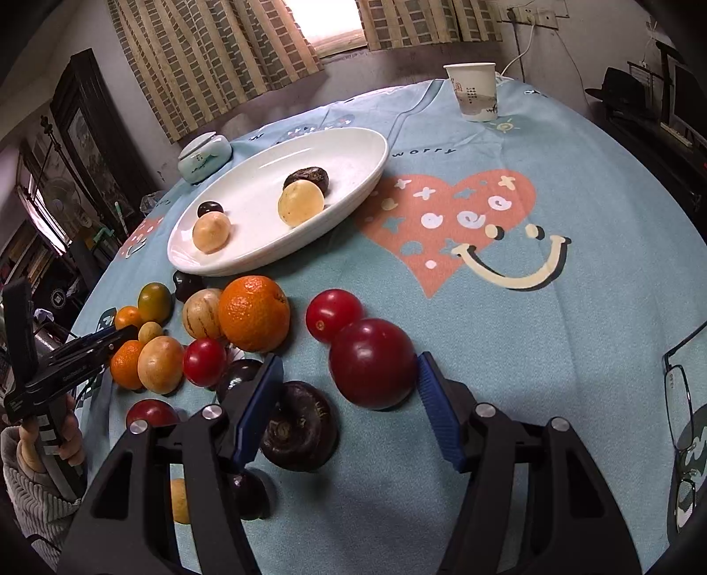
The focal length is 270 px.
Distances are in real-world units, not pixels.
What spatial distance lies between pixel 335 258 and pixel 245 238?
10.8cm

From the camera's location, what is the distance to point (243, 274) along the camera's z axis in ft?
0.706

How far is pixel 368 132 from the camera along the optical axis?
0.270 metres

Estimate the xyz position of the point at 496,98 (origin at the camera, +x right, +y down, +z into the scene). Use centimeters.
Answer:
(19.6, -25.4, 25.9)

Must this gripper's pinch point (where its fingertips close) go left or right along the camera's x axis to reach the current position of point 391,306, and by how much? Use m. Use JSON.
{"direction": "right", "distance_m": 0.023}

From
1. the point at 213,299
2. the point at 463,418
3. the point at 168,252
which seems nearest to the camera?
the point at 463,418

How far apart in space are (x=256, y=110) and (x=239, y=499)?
1331 millimetres

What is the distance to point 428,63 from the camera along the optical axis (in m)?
0.734

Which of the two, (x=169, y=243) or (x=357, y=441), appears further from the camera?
(x=169, y=243)

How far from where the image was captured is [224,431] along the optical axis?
6.8 cm

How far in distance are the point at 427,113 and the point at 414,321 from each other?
1.190 ft

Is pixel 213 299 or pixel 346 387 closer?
pixel 346 387

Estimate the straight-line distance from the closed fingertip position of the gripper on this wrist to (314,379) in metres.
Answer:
0.026

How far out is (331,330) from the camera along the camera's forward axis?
134mm

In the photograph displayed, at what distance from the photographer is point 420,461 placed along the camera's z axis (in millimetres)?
96

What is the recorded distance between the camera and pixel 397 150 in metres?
0.285

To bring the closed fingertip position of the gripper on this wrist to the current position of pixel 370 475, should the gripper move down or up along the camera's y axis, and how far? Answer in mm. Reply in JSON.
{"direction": "down", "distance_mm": 45}

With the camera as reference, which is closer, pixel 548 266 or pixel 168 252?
pixel 548 266

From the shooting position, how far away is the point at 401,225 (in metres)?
0.197

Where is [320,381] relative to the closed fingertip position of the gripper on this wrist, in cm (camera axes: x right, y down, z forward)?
(-1.7, 1.3, 0.9)

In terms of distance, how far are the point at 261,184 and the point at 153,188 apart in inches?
62.84

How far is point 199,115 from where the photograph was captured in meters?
0.932

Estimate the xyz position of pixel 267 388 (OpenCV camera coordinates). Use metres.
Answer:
(-0.032, 0.038, 0.096)

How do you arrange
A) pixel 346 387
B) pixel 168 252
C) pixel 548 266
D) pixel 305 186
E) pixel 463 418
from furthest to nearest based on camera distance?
pixel 168 252 > pixel 305 186 > pixel 548 266 > pixel 346 387 > pixel 463 418

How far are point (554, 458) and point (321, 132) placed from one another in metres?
0.386

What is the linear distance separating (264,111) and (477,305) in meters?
1.261

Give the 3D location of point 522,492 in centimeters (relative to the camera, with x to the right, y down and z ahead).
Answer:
(7.0, 8.2, 6.9)
